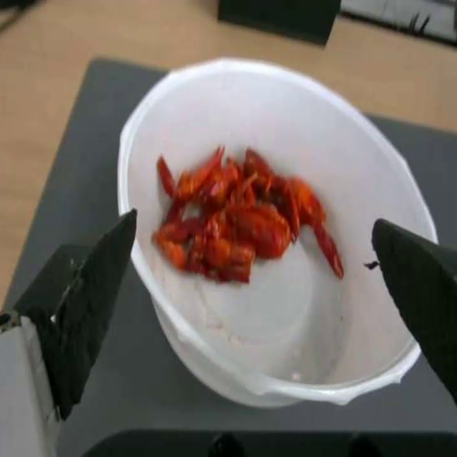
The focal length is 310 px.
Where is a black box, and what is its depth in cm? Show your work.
Pixel: (304, 19)
Edge pixels: (231, 22), (332, 22)
Size in the image = 332 - 231 = 101 px
Real size ≈ 17.5 cm
Depth = focal length * real size / size in the image = 310 * 17.5 / 101 = 53.7 cm
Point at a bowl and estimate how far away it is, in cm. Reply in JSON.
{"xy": [290, 337], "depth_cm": 26.6}
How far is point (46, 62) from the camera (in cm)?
40.8
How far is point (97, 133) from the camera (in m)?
0.354
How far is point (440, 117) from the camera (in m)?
0.532
